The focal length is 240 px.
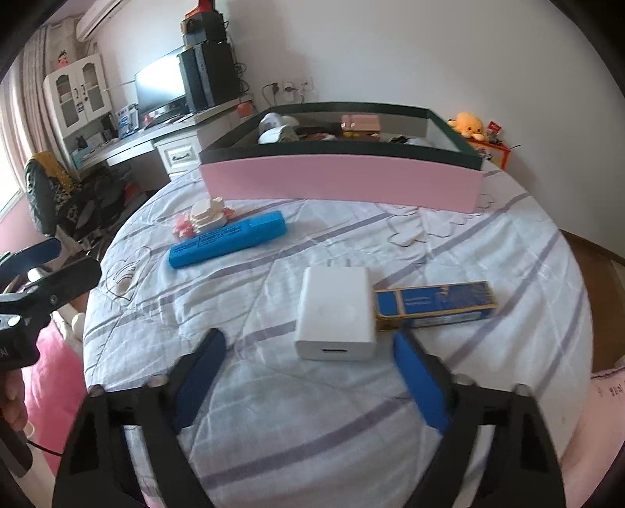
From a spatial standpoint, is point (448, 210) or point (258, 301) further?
point (448, 210)

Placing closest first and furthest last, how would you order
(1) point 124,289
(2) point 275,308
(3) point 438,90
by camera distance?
(2) point 275,308 → (1) point 124,289 → (3) point 438,90

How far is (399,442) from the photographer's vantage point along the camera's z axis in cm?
8.3

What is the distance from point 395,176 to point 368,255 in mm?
80

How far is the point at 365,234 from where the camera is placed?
0.598 feet

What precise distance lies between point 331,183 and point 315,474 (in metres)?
0.214

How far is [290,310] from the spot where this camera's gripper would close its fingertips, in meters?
0.021

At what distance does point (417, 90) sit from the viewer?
2.901 ft

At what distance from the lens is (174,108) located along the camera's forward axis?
114.8cm

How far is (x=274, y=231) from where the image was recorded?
0.185 meters

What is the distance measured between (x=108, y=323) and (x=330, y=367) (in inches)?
6.96

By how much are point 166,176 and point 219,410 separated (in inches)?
86.74

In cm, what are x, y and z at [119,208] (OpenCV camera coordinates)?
(-135.1, -42.7, 130.0)

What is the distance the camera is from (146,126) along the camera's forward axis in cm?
123.5

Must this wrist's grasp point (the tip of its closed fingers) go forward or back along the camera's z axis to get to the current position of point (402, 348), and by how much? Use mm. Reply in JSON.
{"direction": "back", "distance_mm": 32}

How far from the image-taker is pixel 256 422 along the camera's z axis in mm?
98

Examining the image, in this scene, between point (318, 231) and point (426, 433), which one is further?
point (318, 231)

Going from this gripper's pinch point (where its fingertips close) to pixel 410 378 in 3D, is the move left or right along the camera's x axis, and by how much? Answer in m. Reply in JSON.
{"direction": "right", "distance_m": 0.041}

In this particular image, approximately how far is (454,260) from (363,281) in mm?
82

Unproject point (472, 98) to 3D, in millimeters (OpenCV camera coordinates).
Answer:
(856, -879, 790)

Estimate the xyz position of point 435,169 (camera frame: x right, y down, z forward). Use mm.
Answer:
(109, -85, 173)

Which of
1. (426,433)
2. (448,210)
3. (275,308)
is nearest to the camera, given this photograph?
(426,433)

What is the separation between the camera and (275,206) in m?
0.221

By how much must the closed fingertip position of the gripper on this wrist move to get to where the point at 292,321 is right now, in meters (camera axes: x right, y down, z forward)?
(-0.010, -0.006, 0.008)

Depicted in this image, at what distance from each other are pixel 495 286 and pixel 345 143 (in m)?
0.161

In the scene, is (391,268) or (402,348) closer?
(402,348)

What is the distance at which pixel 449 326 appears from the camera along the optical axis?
0.120 m
